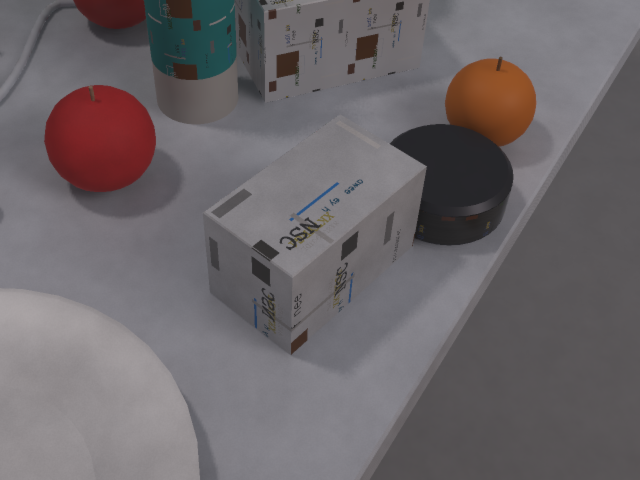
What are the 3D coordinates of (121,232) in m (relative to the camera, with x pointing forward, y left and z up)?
(0.561, 0.127, 0.005)

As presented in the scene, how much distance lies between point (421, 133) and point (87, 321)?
0.246 m

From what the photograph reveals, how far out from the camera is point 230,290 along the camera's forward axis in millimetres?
510

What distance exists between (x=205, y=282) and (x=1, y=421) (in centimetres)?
14.1

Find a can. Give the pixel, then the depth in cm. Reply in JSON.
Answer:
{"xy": [458, 183], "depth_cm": 55.2}

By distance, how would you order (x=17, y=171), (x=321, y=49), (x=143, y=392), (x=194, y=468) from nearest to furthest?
(x=194, y=468), (x=143, y=392), (x=17, y=171), (x=321, y=49)

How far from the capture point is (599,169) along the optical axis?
186.9cm

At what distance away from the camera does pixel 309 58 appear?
0.636m

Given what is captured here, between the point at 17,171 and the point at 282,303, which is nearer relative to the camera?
the point at 282,303

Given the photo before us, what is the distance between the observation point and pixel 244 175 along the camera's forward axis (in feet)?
1.968

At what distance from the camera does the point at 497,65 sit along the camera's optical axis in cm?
59.0

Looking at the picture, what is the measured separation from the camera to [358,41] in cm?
64.2

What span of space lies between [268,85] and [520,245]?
116.6 centimetres

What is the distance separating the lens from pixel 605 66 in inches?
27.41

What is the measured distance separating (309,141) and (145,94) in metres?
0.189

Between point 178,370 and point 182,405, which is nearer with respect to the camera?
point 182,405

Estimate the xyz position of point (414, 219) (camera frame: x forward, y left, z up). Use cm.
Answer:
(53.9, -5.8, 1.3)

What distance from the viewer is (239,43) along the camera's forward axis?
676 millimetres
